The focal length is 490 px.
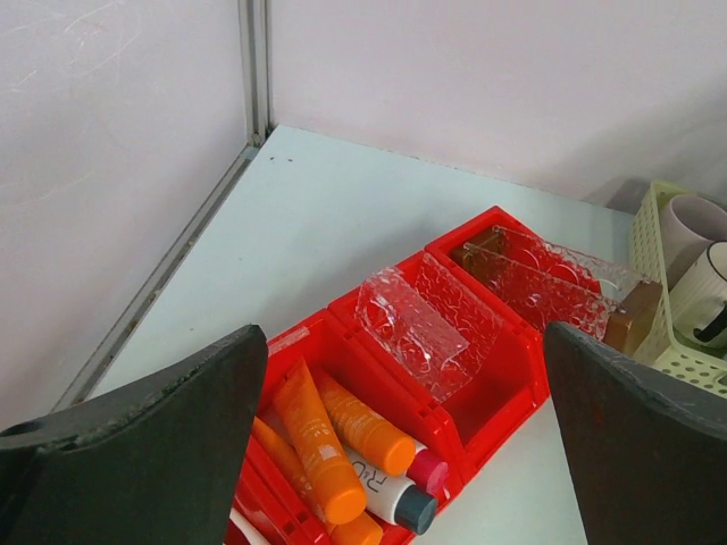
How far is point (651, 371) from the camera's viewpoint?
96mm

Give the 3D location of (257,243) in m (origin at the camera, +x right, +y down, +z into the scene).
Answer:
(-0.120, -0.033, 0.575)

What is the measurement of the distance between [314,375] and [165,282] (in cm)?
24.3

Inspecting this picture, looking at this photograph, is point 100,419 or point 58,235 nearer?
point 100,419

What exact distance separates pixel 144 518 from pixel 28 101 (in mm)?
374

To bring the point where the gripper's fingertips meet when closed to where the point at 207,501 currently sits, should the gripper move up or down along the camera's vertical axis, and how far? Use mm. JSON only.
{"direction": "down", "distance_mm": 31}

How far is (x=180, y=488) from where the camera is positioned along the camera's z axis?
0.098m

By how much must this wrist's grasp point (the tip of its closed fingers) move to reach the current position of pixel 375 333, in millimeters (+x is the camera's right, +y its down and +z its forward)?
(-1, 32, 265)

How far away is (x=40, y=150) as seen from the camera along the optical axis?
38.1 cm

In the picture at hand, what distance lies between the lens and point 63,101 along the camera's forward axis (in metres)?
0.390

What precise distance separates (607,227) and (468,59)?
303 millimetres

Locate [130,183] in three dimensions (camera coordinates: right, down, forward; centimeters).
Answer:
(-22.6, -8.7, 49.6)

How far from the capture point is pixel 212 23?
573mm

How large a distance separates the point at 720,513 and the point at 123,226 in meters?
0.530

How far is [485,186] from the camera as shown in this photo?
0.697 metres

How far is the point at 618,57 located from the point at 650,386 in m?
0.616

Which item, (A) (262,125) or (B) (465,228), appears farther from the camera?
(A) (262,125)

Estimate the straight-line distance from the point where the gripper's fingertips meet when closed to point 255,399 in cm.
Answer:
4.6

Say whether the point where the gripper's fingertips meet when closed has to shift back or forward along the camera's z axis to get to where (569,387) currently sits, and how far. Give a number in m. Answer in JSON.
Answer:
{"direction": "back", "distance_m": 0.029}

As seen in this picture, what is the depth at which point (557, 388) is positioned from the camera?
130mm

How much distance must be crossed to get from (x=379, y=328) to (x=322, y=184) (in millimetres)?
303

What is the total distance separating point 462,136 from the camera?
0.690 metres

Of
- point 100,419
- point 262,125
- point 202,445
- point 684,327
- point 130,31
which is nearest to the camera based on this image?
point 100,419

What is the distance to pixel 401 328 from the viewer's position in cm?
39.8

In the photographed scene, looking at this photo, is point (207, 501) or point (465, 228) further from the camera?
point (465, 228)

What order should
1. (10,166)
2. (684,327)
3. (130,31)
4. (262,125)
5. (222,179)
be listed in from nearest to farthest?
(10,166)
(130,31)
(684,327)
(222,179)
(262,125)

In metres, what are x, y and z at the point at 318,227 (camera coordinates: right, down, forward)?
(-0.053, -0.055, 0.603)
